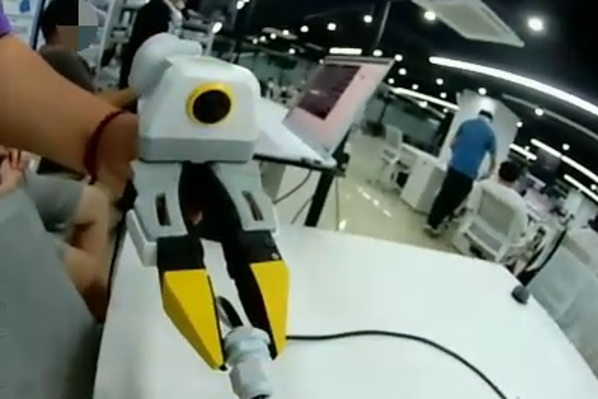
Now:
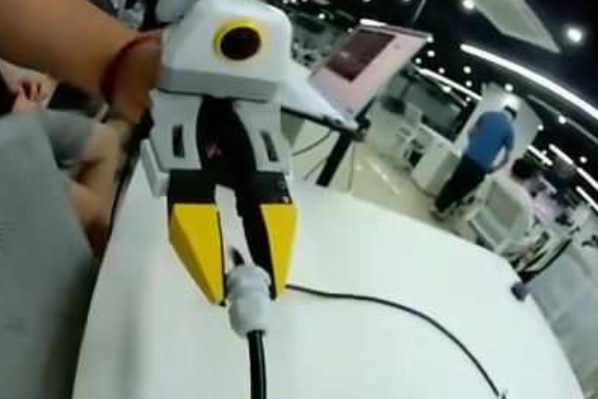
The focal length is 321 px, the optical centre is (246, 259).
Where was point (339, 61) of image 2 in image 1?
[310, 99]
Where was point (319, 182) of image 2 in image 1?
[307, 222]
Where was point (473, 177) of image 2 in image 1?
[461, 188]
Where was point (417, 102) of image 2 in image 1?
[395, 122]
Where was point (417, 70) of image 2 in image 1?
[391, 90]
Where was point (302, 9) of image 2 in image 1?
[272, 47]
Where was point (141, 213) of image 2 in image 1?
[135, 279]
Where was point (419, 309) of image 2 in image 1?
[421, 334]
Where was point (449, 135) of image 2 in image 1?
[432, 150]
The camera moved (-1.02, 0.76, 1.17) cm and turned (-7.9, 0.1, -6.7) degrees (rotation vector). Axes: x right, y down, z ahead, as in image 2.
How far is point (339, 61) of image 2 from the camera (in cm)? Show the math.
Same point in image 1: (310, 99)
Lens distortion: too large to triangulate
Estimated depth ≈ 65.0 cm
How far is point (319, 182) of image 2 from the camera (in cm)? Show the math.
Same point in image 1: (307, 222)
Lens distortion: small
With the camera's turn undone = (307, 222) rotated by (7.9, -0.1, 6.7) degrees = (315, 184)
Parallax in x = 315 − 319 = -4 px, too small to triangulate
Estimated depth ≈ 78.1 cm
